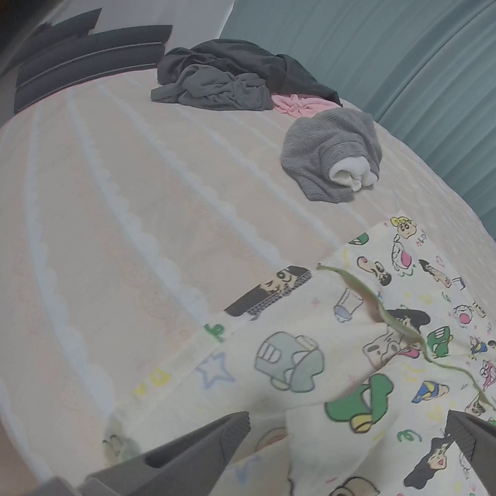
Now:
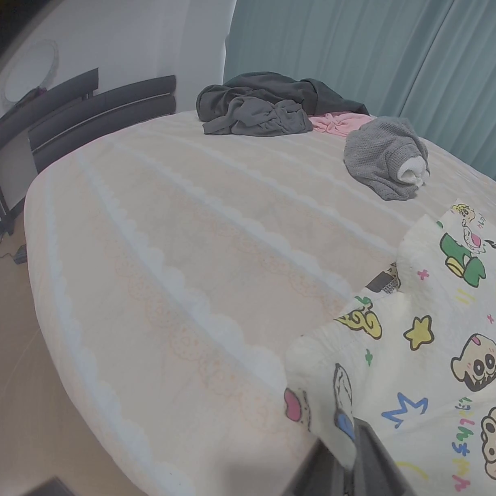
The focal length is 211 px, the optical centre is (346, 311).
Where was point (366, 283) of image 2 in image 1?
[227, 304]
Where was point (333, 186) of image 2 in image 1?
[250, 177]
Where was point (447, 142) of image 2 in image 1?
[428, 147]
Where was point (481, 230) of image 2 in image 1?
[418, 248]
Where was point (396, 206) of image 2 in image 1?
[318, 209]
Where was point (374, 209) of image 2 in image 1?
[287, 209]
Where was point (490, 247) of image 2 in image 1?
[421, 269]
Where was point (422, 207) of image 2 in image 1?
[352, 214]
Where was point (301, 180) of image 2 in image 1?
[215, 167]
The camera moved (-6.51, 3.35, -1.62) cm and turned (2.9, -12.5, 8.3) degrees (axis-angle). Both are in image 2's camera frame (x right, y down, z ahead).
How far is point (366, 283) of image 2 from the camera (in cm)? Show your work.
Same point in image 1: (227, 304)
Lens distortion: too large to triangulate
Depth by eye ≈ 16.3 cm
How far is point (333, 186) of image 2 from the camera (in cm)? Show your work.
Same point in image 1: (250, 177)
Lens distortion: too large to triangulate
Depth by eye ≈ 24.6 cm
